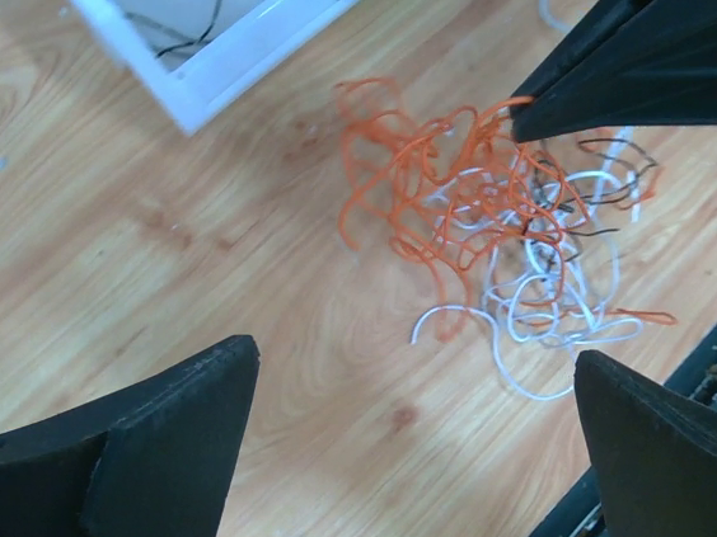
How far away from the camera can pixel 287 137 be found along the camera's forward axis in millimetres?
314

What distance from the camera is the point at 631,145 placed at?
0.350 metres

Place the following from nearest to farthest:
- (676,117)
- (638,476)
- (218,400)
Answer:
(638,476) < (218,400) < (676,117)

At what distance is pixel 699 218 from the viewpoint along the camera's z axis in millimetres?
358

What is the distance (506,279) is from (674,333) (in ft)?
0.430

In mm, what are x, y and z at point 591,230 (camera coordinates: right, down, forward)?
(152, -25, 344)

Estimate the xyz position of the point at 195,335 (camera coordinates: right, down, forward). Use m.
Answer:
(-0.087, 0.036, 0.303)

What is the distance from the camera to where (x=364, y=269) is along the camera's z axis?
0.319 metres

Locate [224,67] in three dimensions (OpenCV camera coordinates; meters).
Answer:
(-0.063, -0.095, 0.270)

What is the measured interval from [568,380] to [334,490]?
161 mm

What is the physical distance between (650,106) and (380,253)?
183 millimetres

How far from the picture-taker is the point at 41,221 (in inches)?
11.53

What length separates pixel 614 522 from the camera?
110 mm

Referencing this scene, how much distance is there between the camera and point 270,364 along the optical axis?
1.015 ft

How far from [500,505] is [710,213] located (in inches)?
9.70

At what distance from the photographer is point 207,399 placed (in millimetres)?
120

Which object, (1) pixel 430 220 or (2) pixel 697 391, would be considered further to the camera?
(2) pixel 697 391

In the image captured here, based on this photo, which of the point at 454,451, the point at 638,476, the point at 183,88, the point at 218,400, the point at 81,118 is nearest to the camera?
the point at 638,476

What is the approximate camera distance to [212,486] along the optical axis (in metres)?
0.123

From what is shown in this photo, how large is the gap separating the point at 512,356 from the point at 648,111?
202mm

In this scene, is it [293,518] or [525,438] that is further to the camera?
[525,438]

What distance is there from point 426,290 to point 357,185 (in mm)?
73

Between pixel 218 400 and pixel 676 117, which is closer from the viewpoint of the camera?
pixel 218 400
